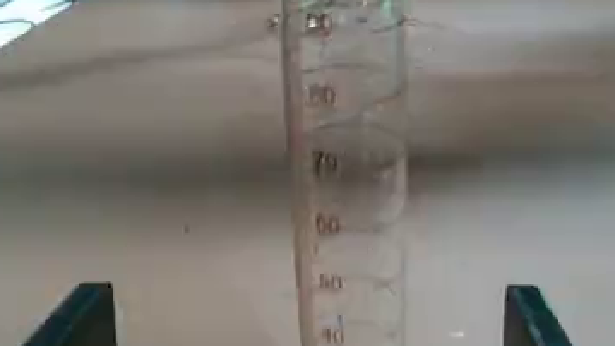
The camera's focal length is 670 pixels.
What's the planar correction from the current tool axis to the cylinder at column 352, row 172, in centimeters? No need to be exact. right: 1 cm; up: 3 cm
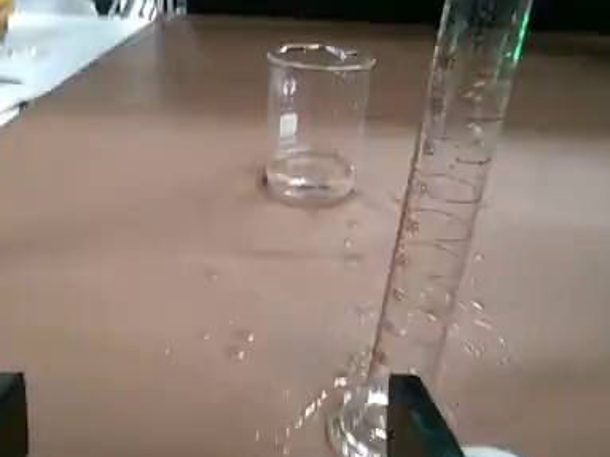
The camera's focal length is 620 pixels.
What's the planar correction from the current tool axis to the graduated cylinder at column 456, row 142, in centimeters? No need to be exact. right: 8 cm; up: 6 cm
